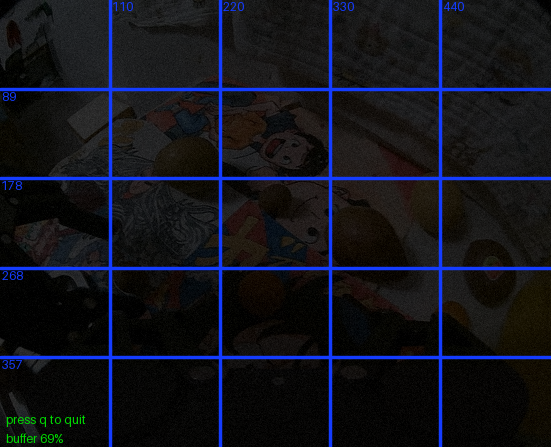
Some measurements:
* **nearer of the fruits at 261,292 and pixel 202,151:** the fruits at 261,292
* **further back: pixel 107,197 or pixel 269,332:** pixel 107,197
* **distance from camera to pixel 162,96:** 55 cm
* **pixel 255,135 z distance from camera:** 29 cm
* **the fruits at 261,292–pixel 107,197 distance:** 20 cm
